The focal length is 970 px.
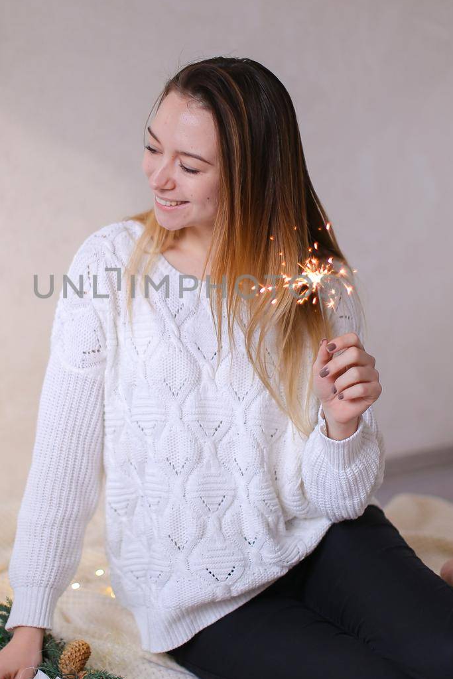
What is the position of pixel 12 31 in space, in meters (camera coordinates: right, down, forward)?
(-0.48, -0.69, 2.13)

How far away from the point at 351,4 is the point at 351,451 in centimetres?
161

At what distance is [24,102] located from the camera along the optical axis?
2.18 metres

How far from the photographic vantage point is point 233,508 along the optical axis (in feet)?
4.69

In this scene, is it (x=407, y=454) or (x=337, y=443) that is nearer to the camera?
(x=337, y=443)

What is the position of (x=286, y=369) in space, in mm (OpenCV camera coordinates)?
(89, 43, 1448)

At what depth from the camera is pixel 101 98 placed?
2268mm

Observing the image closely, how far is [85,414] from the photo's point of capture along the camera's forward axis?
56.4 inches

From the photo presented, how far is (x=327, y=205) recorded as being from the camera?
8.72 ft

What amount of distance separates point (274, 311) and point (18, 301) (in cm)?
102

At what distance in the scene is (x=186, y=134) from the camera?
4.43ft

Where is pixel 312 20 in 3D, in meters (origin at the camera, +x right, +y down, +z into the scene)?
(0.23, -0.85, 2.54)

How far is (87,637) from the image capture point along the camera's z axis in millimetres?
1634

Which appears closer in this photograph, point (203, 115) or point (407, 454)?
point (203, 115)

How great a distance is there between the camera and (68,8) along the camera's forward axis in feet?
7.17

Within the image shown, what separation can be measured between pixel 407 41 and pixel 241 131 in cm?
154

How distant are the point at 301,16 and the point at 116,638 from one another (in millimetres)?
1652

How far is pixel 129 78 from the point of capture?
2293 mm

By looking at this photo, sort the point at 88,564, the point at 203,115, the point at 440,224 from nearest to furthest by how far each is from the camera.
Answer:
the point at 203,115
the point at 88,564
the point at 440,224

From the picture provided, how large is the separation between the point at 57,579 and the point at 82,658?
12cm

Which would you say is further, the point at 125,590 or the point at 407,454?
the point at 407,454

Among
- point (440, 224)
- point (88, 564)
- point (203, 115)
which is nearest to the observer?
point (203, 115)

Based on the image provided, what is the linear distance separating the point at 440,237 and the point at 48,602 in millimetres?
1858
